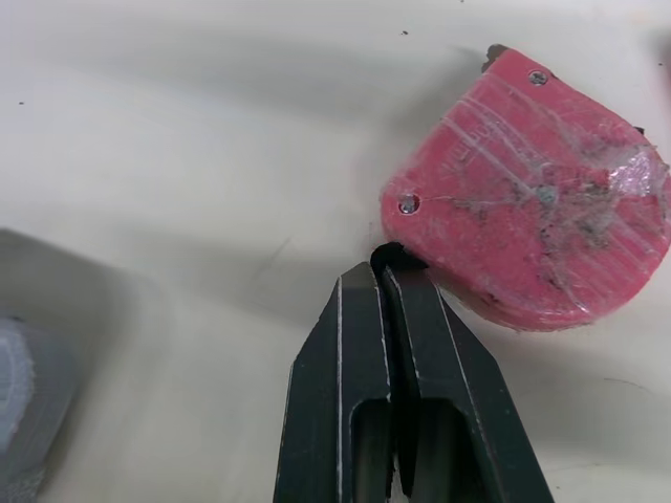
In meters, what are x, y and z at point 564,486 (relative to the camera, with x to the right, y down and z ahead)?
(0.047, 0.049, 0.085)

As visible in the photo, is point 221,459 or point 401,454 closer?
point 401,454

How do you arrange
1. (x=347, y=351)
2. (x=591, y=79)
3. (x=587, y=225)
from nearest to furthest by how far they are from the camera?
(x=347, y=351) < (x=587, y=225) < (x=591, y=79)

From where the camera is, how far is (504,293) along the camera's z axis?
87mm

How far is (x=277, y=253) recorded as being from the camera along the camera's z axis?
0.343 feet

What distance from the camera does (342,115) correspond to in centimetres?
11.6

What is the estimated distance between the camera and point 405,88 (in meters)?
0.118

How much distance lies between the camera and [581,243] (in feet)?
0.286

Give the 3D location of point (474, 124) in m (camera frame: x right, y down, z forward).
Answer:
(0.033, -0.030, 0.098)

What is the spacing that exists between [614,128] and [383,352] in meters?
0.080

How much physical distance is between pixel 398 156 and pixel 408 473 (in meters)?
0.076

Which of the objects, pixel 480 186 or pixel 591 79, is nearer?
pixel 480 186

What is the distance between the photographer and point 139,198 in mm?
112

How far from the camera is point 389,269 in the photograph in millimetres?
92

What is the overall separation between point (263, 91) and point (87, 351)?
3.28 inches

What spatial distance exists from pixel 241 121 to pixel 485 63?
71 millimetres

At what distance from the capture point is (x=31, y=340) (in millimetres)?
85

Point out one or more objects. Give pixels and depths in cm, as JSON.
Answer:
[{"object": "scuffed red tape measure", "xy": [536, 236], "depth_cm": 8.8}]
